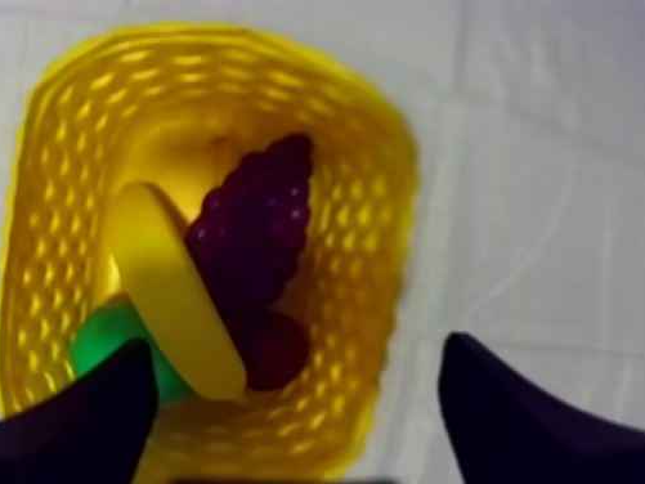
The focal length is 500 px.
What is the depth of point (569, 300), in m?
0.354
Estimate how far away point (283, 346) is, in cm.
27.2
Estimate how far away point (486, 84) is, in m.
0.331
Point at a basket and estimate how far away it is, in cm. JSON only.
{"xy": [386, 167], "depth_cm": 24.1}
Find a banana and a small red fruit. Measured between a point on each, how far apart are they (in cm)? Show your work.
Banana: pixel (175, 303), depth ≈ 23.3 cm
Small red fruit: pixel (277, 355), depth ≈ 26.9 cm
Offset across the image ≈ 5.7 cm
Depth offset = 26.9 - 23.3 = 3.6 cm
Total distance = sqrt(offset across the image^2 + depth offset^2) = sqrt(5.7^2 + 3.6^2) = 6.7 cm
